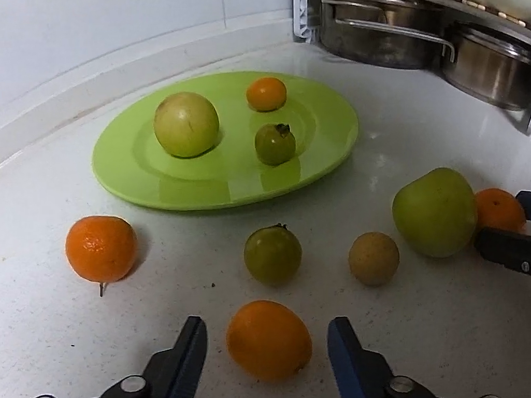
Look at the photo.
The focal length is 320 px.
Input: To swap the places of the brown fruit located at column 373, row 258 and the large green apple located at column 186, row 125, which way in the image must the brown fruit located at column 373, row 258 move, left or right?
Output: Left
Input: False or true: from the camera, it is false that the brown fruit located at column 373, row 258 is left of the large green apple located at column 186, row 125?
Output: True
